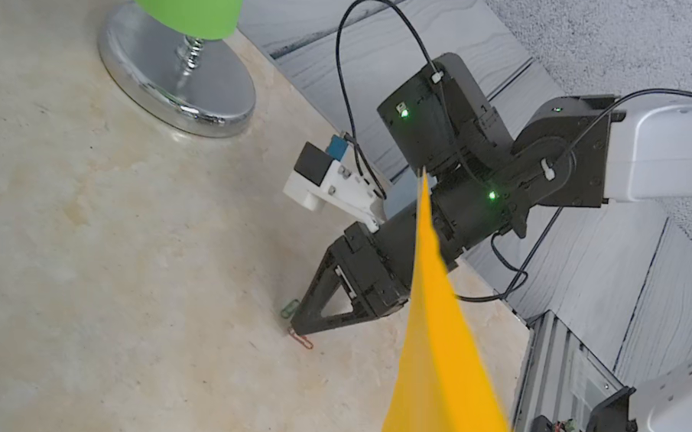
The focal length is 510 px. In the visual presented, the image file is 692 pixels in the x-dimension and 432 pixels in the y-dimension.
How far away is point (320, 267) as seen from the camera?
0.42 m

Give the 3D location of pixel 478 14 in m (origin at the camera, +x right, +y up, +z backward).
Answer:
(0.163, 0.218, -0.661)

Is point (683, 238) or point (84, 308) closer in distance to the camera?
point (84, 308)

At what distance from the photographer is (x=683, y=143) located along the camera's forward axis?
1.028 ft

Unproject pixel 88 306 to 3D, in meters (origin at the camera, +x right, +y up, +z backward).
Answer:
(-0.176, -0.062, -0.371)

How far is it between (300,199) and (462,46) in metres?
0.35

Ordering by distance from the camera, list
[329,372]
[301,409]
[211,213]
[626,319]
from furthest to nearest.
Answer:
[626,319], [211,213], [329,372], [301,409]

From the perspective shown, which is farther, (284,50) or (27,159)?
(284,50)

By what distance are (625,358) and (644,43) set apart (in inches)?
17.64

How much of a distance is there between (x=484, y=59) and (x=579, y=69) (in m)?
0.11

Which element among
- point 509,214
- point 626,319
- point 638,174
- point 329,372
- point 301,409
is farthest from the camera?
point 626,319

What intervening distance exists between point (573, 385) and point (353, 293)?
432mm

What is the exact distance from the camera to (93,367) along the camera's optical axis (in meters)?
0.34

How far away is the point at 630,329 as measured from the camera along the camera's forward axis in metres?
0.76

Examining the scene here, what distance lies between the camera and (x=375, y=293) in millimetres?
390

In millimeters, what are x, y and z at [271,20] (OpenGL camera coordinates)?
(-93, 233, -767)

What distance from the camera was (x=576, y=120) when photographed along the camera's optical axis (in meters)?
0.33

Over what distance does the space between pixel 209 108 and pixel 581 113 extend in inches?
13.93

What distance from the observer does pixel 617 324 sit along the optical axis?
76.2 centimetres

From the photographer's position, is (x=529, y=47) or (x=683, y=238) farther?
(x=683, y=238)

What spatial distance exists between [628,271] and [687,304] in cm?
10.1

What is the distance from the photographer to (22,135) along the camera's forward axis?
43.3 cm

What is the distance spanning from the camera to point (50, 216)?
40.1cm
